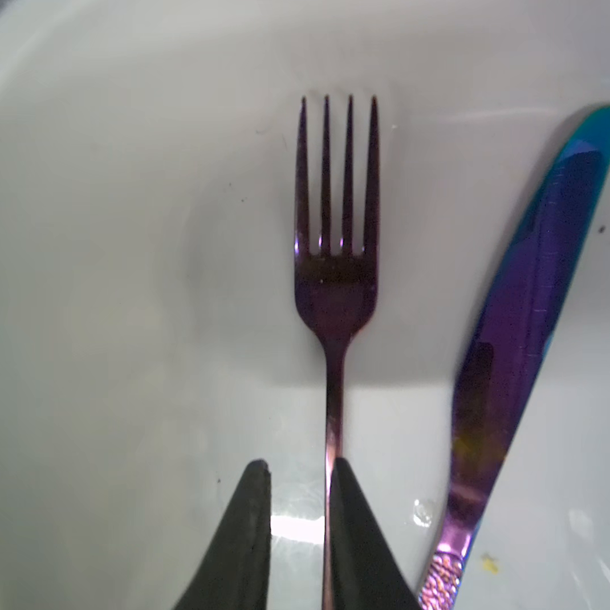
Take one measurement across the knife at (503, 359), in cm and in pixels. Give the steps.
Physical size ≈ 13.2 cm
Endpoints: (428, 567), (594, 110)
Size in pixels = √((594 - 428)² + (567 - 110)²) = 486 px
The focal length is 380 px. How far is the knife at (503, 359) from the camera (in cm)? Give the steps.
Depth = focal length · physical size / size in pixels = 380 · 13.2 / 486 = 10.3 cm
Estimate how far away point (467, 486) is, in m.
0.115
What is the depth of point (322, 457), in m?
0.120
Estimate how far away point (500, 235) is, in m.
0.105
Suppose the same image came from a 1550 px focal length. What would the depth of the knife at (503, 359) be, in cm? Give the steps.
Depth = focal length · physical size / size in pixels = 1550 · 13.2 / 486 = 42.1 cm
